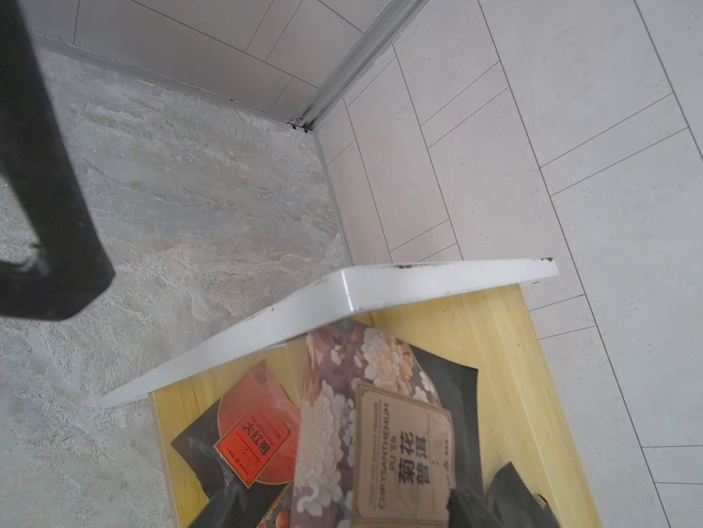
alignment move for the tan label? 0.6 inches to the right; 0.1 inches up.
